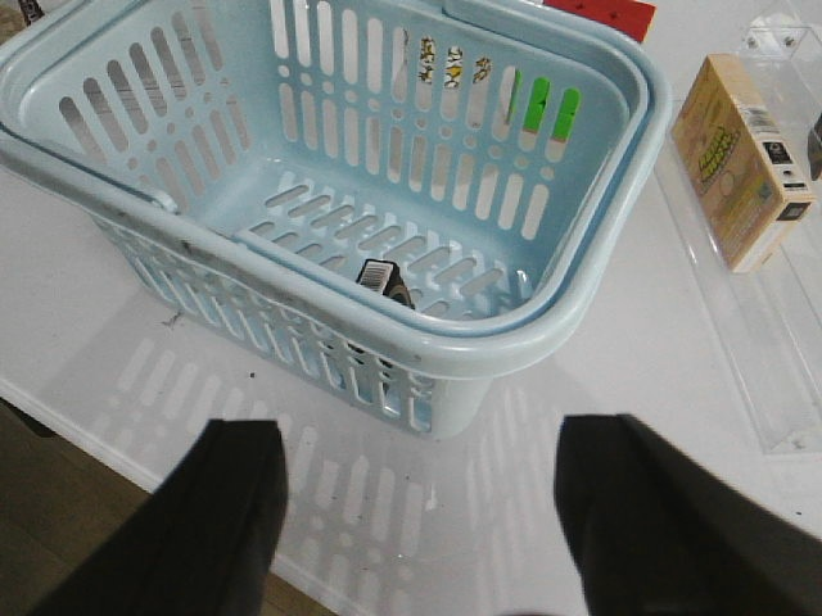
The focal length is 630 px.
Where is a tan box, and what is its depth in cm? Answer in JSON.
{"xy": [743, 161], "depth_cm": 46.2}
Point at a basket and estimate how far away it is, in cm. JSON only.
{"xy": [564, 295], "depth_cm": 25.3}
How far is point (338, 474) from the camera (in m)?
0.40
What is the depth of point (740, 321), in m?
0.47
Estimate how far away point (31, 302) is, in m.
0.46
